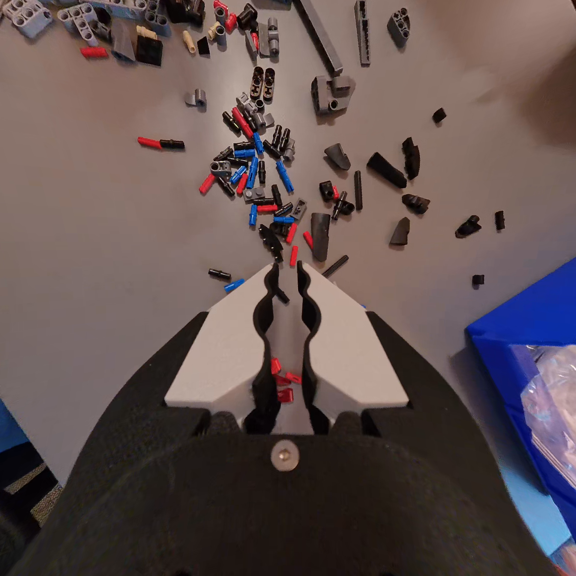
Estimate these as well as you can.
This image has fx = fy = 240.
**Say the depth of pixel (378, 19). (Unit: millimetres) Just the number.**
204

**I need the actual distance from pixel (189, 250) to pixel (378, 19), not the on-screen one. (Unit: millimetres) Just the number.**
250

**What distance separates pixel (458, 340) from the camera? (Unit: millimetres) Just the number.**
212

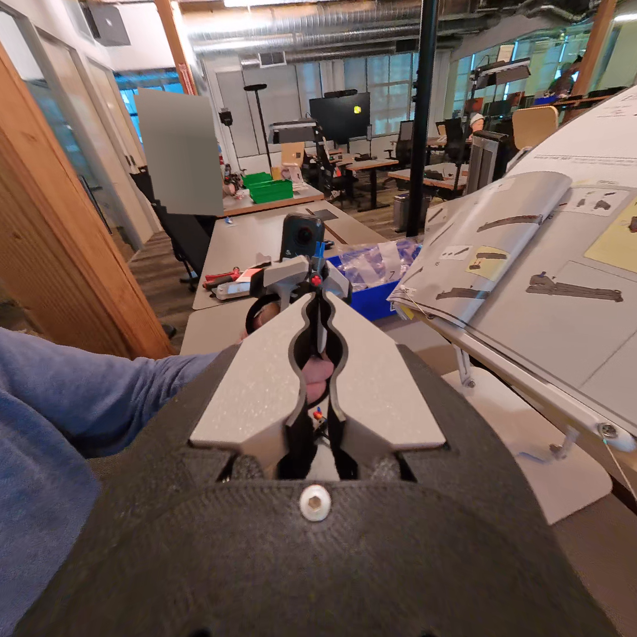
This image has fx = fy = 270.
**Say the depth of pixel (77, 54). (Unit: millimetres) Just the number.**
3503

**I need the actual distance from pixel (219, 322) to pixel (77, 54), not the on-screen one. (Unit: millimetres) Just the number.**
5296

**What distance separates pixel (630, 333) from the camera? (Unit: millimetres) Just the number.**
225

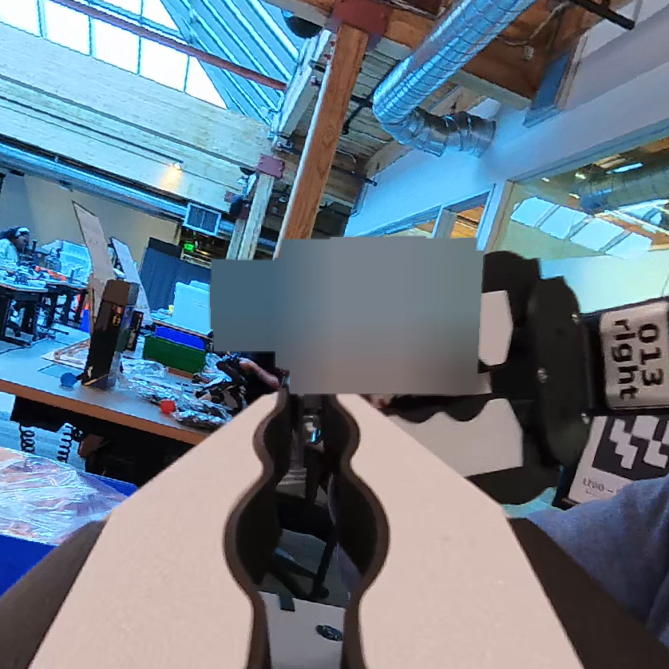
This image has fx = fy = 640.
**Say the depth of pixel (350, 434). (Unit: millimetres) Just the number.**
115

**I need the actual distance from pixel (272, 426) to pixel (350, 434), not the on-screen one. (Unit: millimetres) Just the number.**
14

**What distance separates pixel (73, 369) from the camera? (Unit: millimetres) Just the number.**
2110

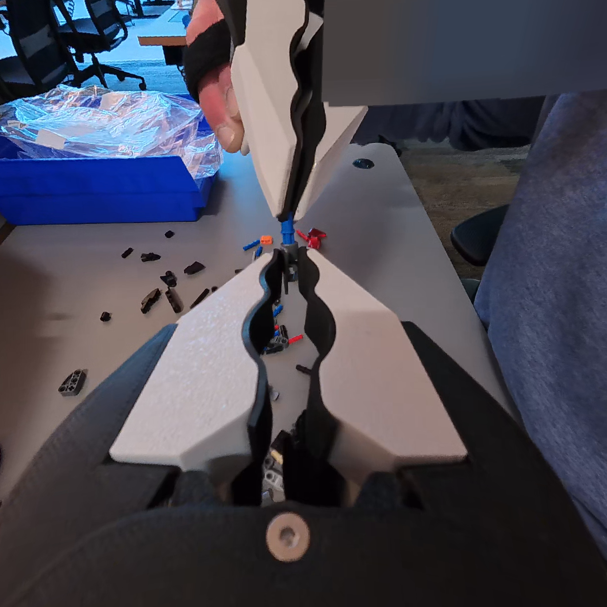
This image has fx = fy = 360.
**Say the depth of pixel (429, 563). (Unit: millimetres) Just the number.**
49

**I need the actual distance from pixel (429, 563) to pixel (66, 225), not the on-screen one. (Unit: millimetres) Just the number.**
579

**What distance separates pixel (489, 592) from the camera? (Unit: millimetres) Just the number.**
47

